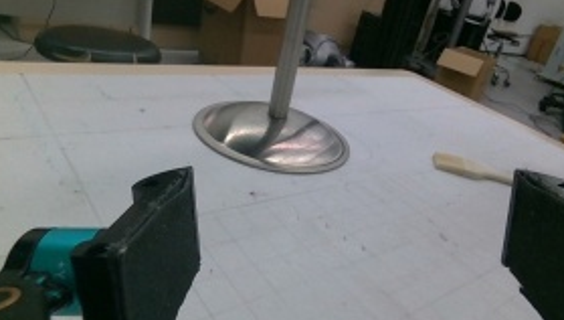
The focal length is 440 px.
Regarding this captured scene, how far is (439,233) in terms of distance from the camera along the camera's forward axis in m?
0.327

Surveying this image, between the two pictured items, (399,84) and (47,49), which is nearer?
(399,84)

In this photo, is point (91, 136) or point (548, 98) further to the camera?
point (548, 98)

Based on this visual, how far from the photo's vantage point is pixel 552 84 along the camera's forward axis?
3.969 meters

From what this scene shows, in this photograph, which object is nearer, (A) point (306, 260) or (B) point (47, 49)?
(A) point (306, 260)

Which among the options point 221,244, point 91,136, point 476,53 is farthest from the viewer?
point 476,53

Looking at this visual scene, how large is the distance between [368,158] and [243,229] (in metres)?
0.179

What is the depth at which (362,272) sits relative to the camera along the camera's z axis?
0.270m

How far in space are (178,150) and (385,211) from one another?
6.79 inches

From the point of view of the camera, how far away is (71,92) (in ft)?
1.376

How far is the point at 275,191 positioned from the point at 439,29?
148.07 inches

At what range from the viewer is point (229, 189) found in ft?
1.068

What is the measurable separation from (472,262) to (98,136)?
299 mm

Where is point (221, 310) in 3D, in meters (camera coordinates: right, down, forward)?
(-0.031, 0.077, 0.223)

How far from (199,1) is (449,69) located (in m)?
1.691

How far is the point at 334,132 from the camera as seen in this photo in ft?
1.470

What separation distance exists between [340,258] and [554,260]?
0.204 metres

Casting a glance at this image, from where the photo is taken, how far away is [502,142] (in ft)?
1.812

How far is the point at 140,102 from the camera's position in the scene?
0.430m

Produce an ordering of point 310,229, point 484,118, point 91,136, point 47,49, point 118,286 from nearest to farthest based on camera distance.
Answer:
1. point 118,286
2. point 310,229
3. point 91,136
4. point 484,118
5. point 47,49

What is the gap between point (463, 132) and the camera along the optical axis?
21.72 inches

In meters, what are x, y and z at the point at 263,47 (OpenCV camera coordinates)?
(-0.095, -0.602, 2.393)

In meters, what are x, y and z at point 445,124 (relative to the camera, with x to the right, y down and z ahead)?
(0.216, -0.047, 0.569)
